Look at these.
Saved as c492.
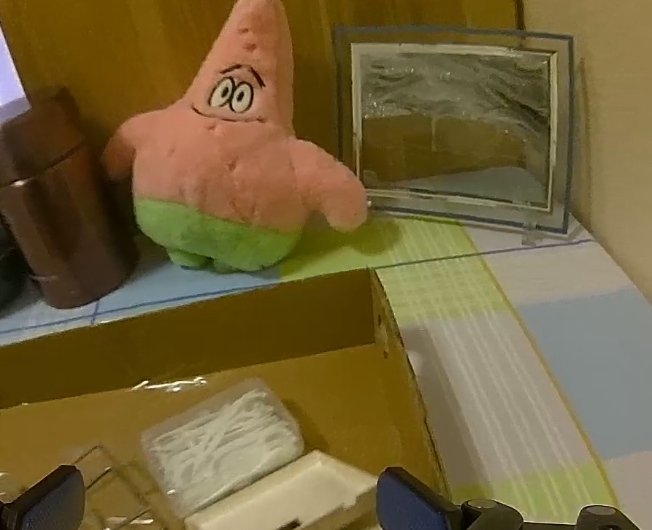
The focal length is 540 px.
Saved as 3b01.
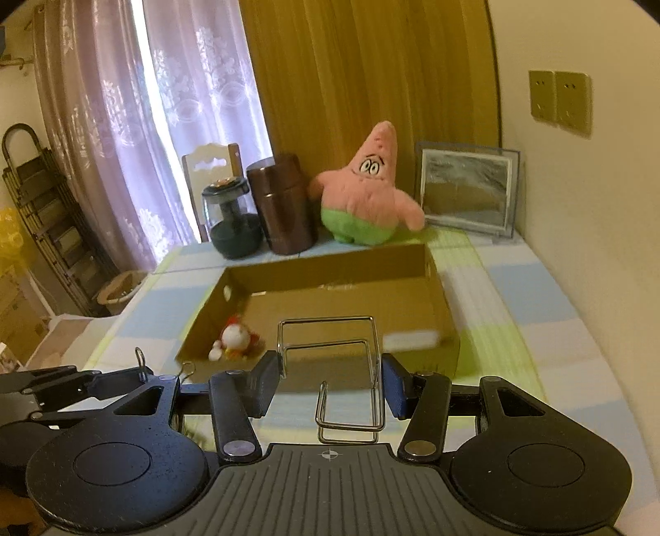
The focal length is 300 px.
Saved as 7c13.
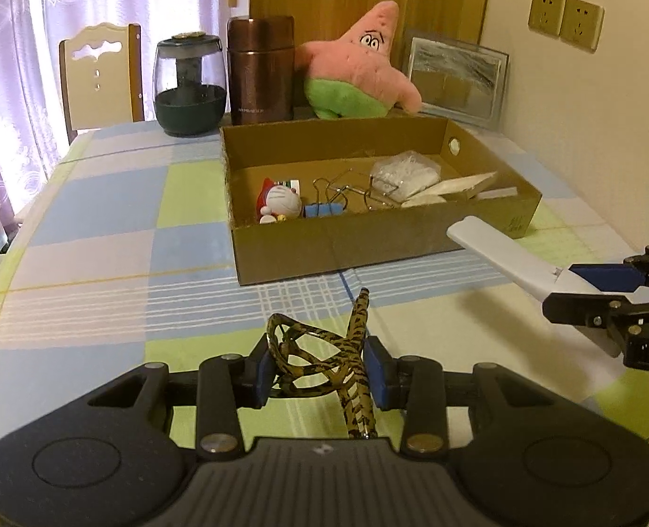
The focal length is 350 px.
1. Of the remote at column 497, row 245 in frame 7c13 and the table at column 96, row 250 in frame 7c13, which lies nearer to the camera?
remote
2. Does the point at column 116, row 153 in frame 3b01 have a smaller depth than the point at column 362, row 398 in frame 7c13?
No
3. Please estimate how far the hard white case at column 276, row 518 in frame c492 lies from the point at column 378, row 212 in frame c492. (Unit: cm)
34.3
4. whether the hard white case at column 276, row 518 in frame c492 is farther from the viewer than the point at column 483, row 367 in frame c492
No
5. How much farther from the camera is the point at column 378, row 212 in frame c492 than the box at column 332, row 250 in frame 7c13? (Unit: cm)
22.7
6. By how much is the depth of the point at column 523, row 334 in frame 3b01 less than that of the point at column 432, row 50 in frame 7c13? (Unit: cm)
22.4
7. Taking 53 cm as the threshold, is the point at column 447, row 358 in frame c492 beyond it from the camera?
No
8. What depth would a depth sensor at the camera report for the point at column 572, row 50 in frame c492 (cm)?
40.6
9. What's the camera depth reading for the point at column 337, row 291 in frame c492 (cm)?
35.6
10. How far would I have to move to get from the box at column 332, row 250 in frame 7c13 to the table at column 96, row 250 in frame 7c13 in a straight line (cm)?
24.6
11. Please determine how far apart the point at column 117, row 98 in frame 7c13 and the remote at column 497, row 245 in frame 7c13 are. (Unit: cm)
122.5
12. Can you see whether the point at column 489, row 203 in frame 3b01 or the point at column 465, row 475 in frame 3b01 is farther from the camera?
point at column 489, row 203 in frame 3b01
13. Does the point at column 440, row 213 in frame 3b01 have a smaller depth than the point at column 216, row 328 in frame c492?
No
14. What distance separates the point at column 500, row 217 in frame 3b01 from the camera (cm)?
51.9
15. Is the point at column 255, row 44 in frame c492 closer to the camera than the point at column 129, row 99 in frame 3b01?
Yes
